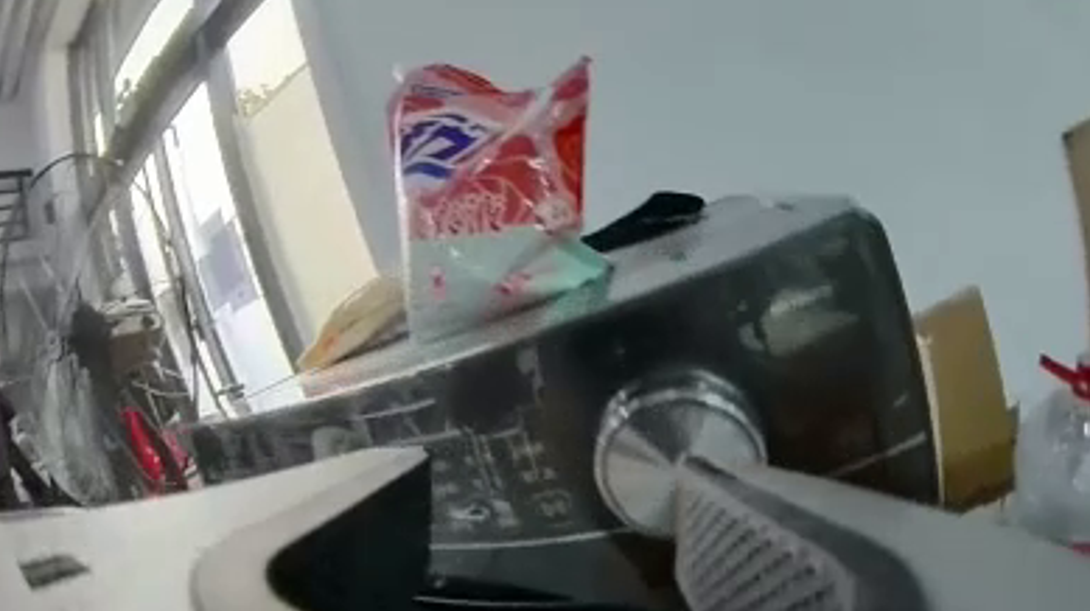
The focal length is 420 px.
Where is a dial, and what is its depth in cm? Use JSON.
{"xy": [679, 444], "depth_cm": 15.2}
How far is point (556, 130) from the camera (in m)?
0.298
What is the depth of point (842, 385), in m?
0.146
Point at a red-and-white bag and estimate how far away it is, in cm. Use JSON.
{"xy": [494, 186], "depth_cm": 28.2}
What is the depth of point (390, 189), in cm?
109.4
